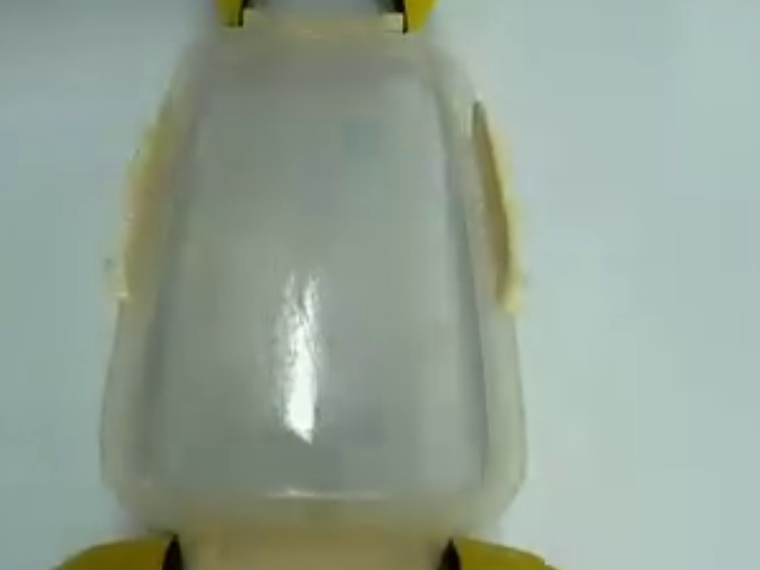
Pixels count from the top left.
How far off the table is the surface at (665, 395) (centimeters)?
0.0 cm
